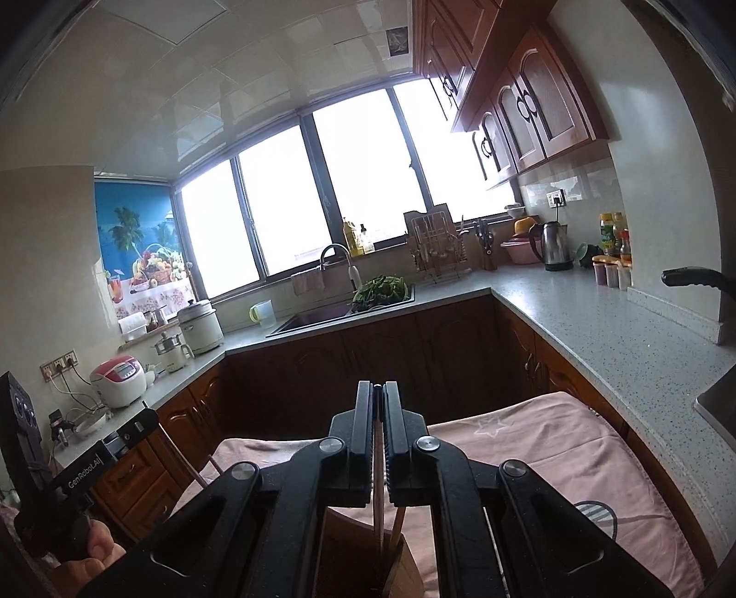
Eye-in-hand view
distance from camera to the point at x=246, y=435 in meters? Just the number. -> 1.42
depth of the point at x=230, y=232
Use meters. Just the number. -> 2.04
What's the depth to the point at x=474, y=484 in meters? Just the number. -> 0.06
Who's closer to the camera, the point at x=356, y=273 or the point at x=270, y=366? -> point at x=270, y=366
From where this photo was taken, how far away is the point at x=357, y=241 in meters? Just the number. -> 1.76
